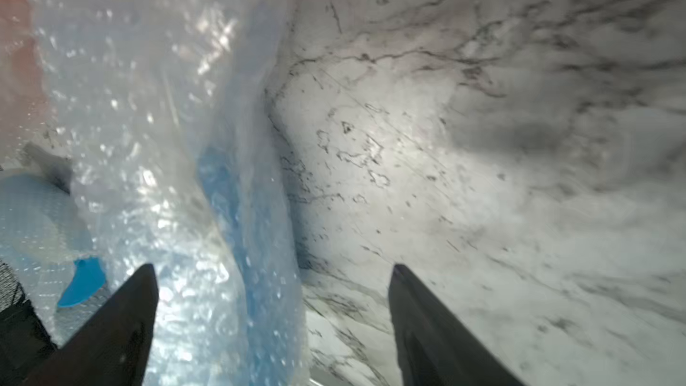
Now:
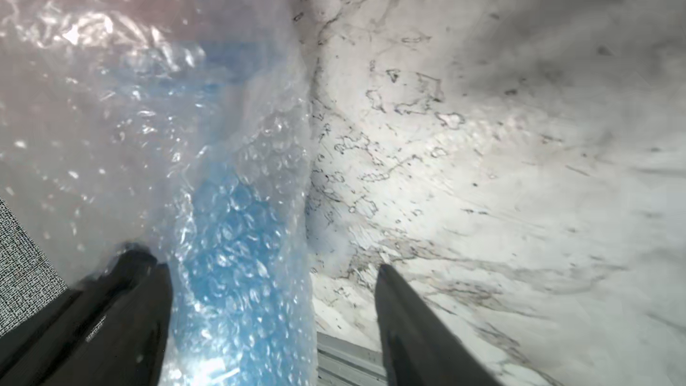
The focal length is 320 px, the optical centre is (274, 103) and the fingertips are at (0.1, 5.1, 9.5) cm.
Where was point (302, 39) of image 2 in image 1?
[277, 60]
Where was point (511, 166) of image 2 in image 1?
[409, 227]
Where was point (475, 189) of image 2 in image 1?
[377, 235]
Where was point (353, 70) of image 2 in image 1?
[313, 109]
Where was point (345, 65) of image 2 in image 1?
[307, 101]
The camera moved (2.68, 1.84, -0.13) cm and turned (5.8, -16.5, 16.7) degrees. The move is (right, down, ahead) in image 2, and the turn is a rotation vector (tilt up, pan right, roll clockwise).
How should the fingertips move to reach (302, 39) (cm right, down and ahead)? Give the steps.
In image 1: (277, 60)
Lens distortion: small
Corrected for the turn = (277, 60) rotated by (-5.8, 16.5, -16.7) degrees = (362, 79)
Shift in x = 362 - 302 = 60 px
Pixels from centre = 362 - 274 = 88 px
Depth = (focal length * move right - pixels from centre * move ahead) / shift = (320 * 2.68 - 88 * (-0.13)) / 60 = (857.6 - (-11.44)) / 60 = 869.04 / 60 = 14.5 cm
Right of the camera: about 1.3 cm
Down from the camera: about -2.7 cm
From the fingertips = (right, down, depth) - fingertips = (1.3, -2.7, 14.5) - (0.1, 5.1, 9.5) = (1.2, -7.8, 5.0) cm
Between the fingers? no
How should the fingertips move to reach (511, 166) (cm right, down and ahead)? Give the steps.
In image 1: (409, 227)
Lens distortion: small
Corrected for the turn = (409, 227) rotated by (-5.8, 16.5, -16.7) degrees = (593, 225)
Shift in x = 593 - 511 = 82 px
Pixels from centre = 593 - 274 = 319 px
Depth = (focal length * move right - pixels from centre * move ahead) / shift = (320 * 2.68 - 319 * (-0.13)) / 82 = (857.6 - (-41.47)) / 82 = 899.07 / 82 = 11.0 cm
Right of the camera: about 8.2 cm
Down from the camera: about 2.0 cm
From the fingertips = (right, down, depth) - fingertips = (8.2, 2.0, 11.0) - (0.1, 5.1, 9.5) = (8.1, -3.1, 1.5) cm
Between the fingers? no
